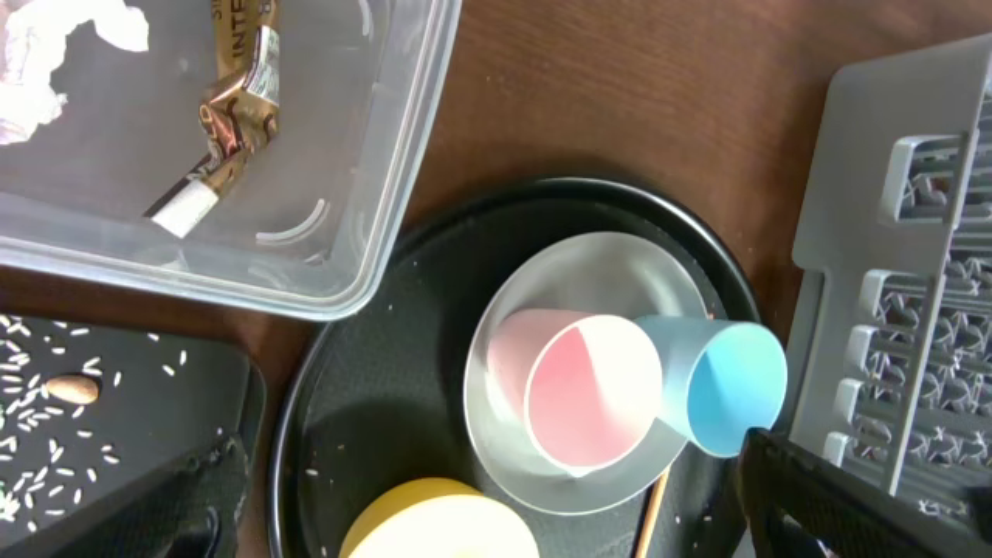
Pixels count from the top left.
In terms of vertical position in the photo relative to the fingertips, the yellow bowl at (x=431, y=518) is further down.
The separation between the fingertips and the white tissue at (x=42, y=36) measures 23.4 cm.
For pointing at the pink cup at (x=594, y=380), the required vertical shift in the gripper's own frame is down.
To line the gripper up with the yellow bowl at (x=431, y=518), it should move 3.4 cm left and 15.7 cm down.
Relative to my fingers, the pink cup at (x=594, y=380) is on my right.
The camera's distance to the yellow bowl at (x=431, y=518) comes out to 26.4 cm.
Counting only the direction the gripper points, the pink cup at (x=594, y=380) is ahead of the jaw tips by 13.7 cm.
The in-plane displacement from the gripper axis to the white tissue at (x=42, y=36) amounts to 17.3 cm left and 7.2 cm up.
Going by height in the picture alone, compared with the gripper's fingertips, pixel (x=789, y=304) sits higher.
